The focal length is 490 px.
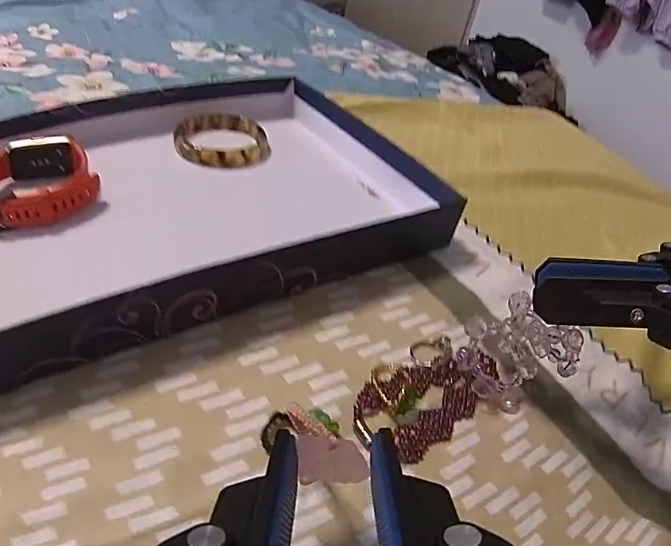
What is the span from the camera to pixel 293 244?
197mm

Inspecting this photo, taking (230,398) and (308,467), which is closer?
(308,467)

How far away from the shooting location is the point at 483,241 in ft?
0.96

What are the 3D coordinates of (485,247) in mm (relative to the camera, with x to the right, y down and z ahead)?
(91, -16, 287)

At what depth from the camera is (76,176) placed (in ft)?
0.75

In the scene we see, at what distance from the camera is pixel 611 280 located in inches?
6.05

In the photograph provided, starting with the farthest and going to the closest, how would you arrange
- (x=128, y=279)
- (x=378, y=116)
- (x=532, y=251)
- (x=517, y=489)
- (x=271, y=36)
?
1. (x=271, y=36)
2. (x=378, y=116)
3. (x=532, y=251)
4. (x=128, y=279)
5. (x=517, y=489)

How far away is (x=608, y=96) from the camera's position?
145.0 cm

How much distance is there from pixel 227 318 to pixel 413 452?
94mm

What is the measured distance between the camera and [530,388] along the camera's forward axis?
0.21 m

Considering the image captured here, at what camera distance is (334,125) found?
335mm

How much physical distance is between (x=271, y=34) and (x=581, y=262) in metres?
0.94

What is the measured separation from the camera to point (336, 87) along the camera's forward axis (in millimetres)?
706

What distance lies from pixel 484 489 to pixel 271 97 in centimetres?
30.7

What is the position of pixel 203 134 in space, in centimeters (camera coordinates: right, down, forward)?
(-9.0, -9.7, 32.1)

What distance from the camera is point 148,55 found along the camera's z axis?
28.69 inches

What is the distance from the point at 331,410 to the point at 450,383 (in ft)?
0.18

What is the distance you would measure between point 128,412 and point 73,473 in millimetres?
31

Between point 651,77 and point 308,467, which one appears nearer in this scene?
point 308,467

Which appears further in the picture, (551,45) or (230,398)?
(551,45)

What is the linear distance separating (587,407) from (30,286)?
0.26 metres

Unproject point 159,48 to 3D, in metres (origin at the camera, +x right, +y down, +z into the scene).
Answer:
(-0.311, -0.408, 0.774)

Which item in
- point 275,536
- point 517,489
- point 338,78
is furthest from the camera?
point 338,78
